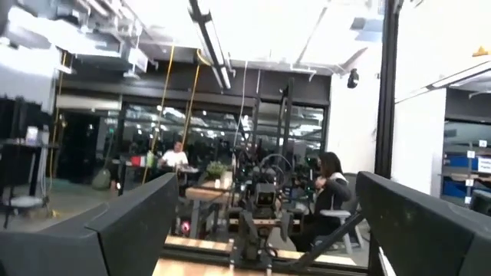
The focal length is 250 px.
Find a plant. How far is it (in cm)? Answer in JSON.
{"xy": [215, 169], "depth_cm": 320.9}
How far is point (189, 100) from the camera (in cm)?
501.7
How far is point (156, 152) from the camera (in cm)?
477.0
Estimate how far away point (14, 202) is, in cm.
312.0
